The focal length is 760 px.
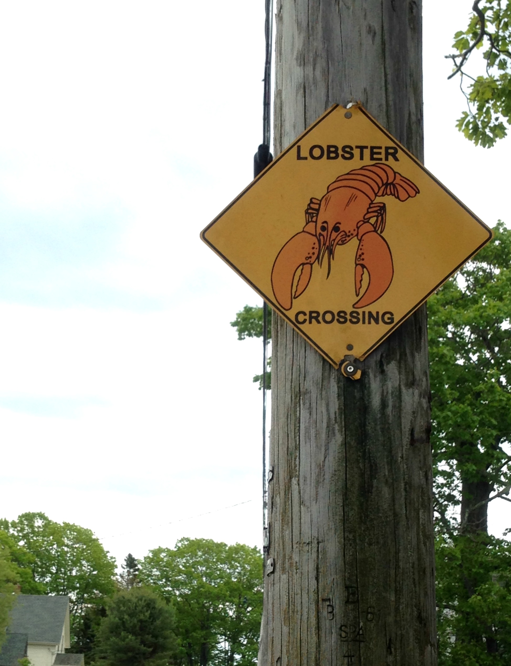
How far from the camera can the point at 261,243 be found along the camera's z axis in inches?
94.9

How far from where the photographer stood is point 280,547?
2.19 metres

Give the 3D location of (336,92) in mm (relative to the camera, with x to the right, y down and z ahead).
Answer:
(262, -774, 2445)

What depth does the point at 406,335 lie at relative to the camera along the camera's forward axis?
2312 mm

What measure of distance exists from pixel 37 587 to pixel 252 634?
22095mm

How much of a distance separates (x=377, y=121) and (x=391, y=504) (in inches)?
47.2

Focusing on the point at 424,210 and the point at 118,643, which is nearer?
the point at 424,210

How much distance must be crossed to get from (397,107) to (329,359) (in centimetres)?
87

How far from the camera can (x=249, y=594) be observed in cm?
6072

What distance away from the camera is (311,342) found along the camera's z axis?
2.31 meters

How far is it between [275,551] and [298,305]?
74cm

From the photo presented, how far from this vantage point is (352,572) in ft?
6.79

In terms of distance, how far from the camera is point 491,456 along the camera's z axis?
2453cm

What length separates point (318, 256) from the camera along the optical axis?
2.36 m

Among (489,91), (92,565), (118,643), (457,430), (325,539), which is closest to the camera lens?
(325,539)

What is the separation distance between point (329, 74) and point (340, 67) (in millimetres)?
42

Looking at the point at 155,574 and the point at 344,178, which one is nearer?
the point at 344,178

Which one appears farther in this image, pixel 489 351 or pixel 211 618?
pixel 211 618

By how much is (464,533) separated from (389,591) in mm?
23750

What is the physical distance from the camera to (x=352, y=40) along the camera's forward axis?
2443mm

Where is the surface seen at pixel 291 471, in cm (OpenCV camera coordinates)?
(10, 40, 221)

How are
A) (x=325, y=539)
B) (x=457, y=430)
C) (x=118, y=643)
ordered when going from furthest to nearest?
(x=118, y=643), (x=457, y=430), (x=325, y=539)

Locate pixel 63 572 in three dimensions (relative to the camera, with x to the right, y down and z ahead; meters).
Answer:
(-18.20, 22.63, 71.75)
